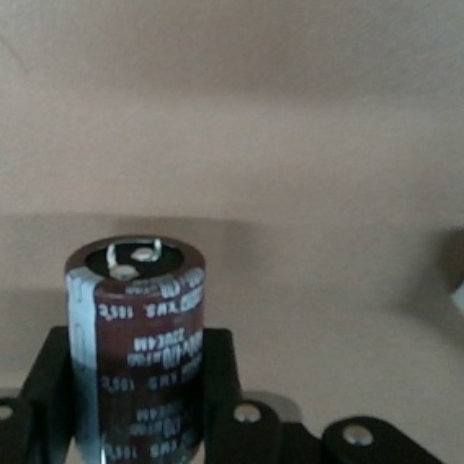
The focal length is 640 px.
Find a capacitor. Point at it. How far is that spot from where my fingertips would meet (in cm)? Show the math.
Where the fingertips would meet: at (138, 386), depth: about 16.4 cm
Capacitor: at (136, 355), depth: about 12.9 cm
Ahead = object depth - fingertip depth = 12.9 - 16.4 = -3.5 cm
Right of the fingertips: about 0.2 cm
Down from the fingertips: about -2.0 cm
Straight-line distance = sqrt(ahead^2 + right^2 + down^2) = sqrt((-3.5)^2 + 0.2^2 + (-2.0)^2) = 4.0 cm
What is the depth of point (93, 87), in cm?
15.8
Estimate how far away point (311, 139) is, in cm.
16.1
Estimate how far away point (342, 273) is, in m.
0.171
